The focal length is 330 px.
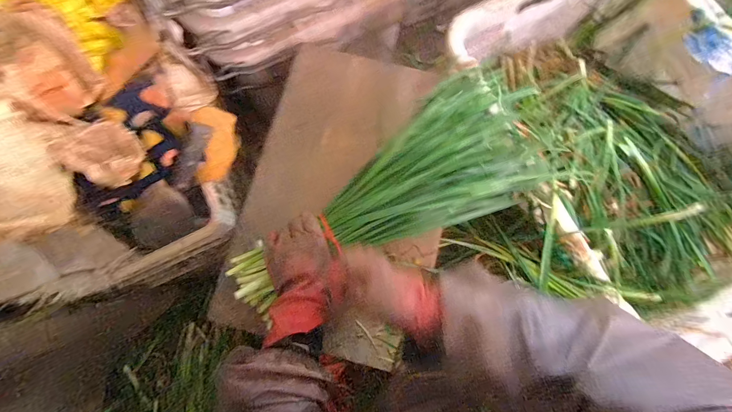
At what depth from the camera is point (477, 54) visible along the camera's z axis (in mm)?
696

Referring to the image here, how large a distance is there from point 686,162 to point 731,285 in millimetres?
237

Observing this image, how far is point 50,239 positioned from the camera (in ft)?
1.361

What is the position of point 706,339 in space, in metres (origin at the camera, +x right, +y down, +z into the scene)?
(0.518, 0.204, 0.496)

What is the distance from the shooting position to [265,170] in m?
0.548

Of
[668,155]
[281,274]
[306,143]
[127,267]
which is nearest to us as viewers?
[281,274]

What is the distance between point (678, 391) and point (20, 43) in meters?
0.653

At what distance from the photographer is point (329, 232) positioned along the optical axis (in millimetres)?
434

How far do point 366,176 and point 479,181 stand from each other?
0.507 ft

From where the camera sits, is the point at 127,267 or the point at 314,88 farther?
the point at 314,88

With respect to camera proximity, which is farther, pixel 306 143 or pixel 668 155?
pixel 668 155

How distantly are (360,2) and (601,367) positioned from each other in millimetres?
655

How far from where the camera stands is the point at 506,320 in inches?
11.52

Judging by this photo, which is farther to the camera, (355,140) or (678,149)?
(678,149)

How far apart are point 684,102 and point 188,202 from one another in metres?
0.952

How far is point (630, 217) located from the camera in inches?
24.12

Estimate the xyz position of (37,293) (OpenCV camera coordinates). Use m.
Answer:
(-0.399, 0.106, 0.396)

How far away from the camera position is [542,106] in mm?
689

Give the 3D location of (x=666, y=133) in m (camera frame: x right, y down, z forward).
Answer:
(0.602, -0.144, 0.654)

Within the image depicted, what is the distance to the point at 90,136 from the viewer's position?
14.54 inches

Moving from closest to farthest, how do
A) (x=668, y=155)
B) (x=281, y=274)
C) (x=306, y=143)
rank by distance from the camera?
(x=281, y=274) → (x=306, y=143) → (x=668, y=155)

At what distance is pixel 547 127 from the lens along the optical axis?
671 mm

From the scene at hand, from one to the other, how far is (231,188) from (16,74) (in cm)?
28.5
